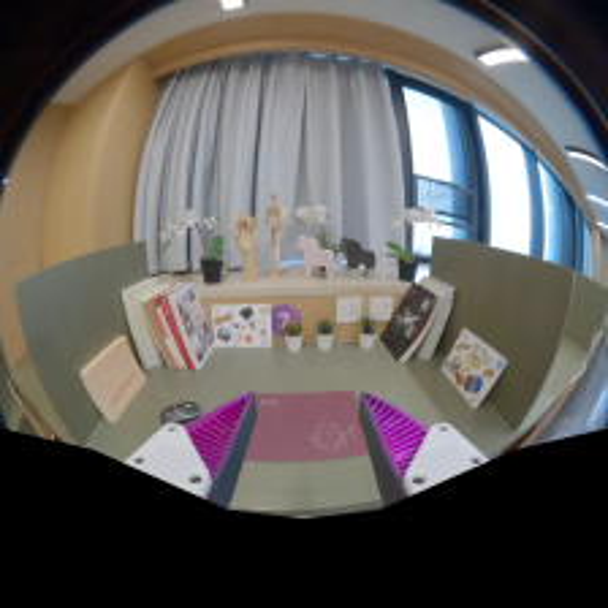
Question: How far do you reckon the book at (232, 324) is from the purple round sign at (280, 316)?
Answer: 17.5 centimeters

